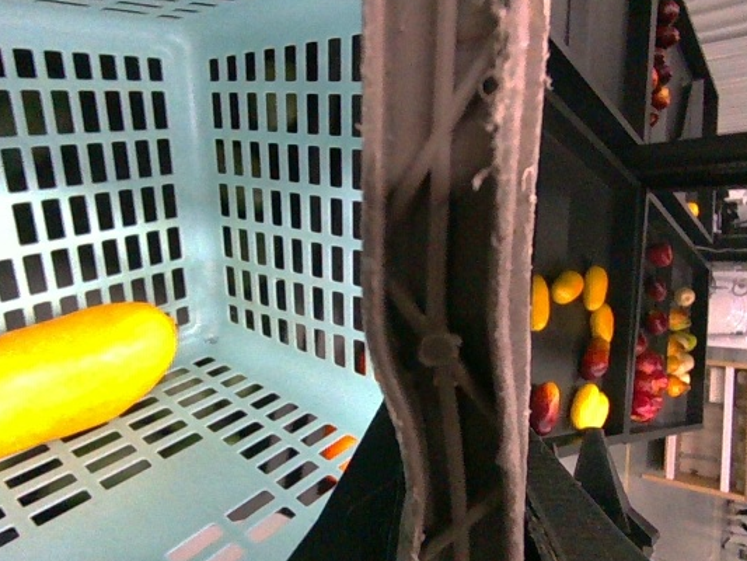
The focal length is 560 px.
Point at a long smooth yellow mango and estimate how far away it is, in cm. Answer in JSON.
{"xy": [55, 379], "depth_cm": 26.0}
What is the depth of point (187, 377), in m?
0.348
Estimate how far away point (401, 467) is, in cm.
7.8
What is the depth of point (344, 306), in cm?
30.8
